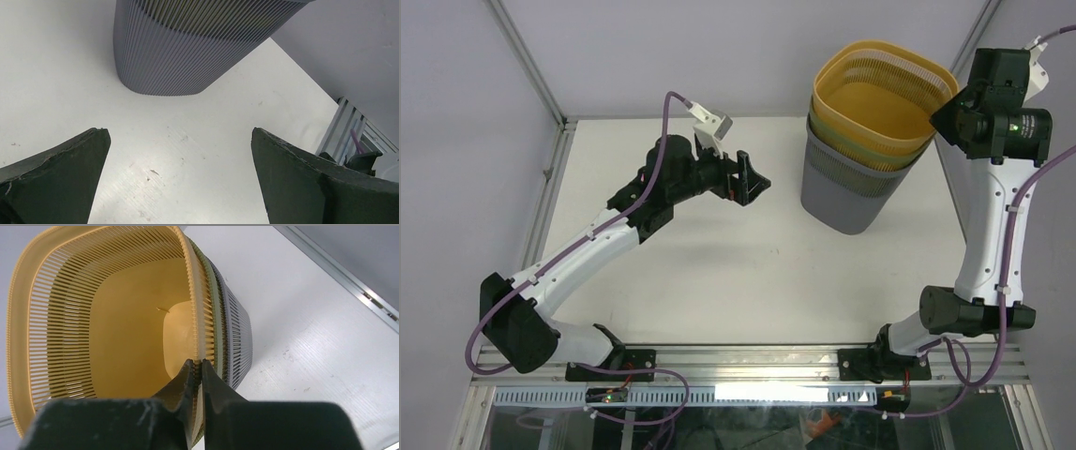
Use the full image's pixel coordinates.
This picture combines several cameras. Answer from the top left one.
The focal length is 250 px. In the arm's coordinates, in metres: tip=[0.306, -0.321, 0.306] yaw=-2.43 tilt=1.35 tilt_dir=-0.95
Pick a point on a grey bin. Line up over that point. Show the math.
Grey bin: at (191, 36)
Where the gripper would land: (111, 200)
Gap right in the picture ≈ 0.049 m
Gap up in the picture ≈ 0.168 m
Picture right, in the arm's axes = (cos(yaw), sin(yaw)) = (cos(-2.43), sin(-2.43)) = (-0.757, -0.653)
Picture up, in the arm's axes = (-sin(yaw), cos(yaw)) = (0.653, -0.757)
Move = gap right × picture right + gap up × picture up = 0.049 × (-0.757, -0.653) + 0.168 × (0.653, -0.757) = (0.073, -0.159) m
Goal = tip + move = (0.306, -0.321) + (0.073, -0.159) = (0.379, -0.480) m
Distance to move = √(0.073² + (-0.159)²) = 0.175 m
Lined up before moving (within 0.02 m)? 0.175 ≥ 0.02, so no
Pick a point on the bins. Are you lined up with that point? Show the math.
Bins: at (180, 54)
Where the gripper would land: (111, 200)
Gap right in the picture ≈ 0.050 m
Gap up in the picture ≈ 0.173 m
Picture right, in the arm's axes = (cos(yaw), sin(yaw)) = (cos(-2.43), sin(-2.43)) = (-0.757, -0.653)
Picture up, in the arm's axes = (-sin(yaw), cos(yaw)) = (0.653, -0.757)
Move = gap right × picture right + gap up × picture up = 0.050 × (-0.757, -0.653) + 0.173 × (0.653, -0.757) = (0.075, -0.164) m
Goal = tip + move = (0.306, -0.321) + (0.075, -0.164) = (0.381, -0.485) m
Distance to move = √(0.075² + (-0.164)²) = 0.180 m
Lined up (within 0.02 m)? 0.180 ≥ 0.02, so no
